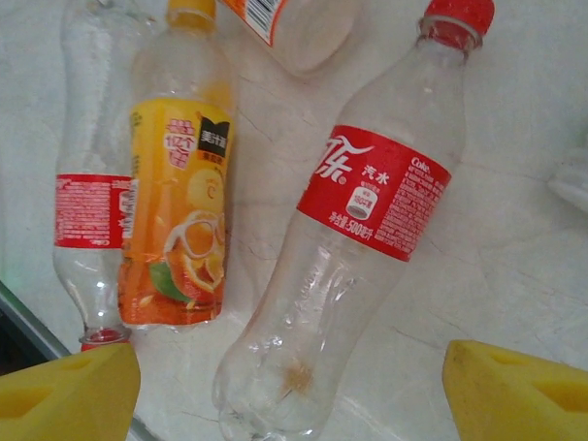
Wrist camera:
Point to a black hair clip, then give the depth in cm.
Black hair clip not visible
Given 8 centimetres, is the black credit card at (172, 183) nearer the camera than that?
No black credit card visible
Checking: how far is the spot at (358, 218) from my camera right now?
16.3 centimetres
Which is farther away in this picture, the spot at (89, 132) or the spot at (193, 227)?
The spot at (89, 132)
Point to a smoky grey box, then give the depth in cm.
Not in the image
